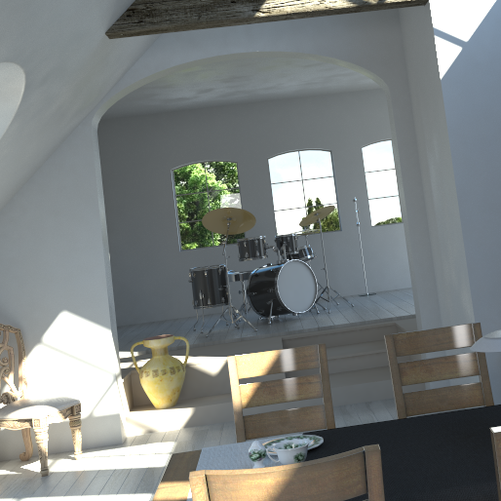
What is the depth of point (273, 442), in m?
3.23
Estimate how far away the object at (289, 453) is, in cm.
297.2
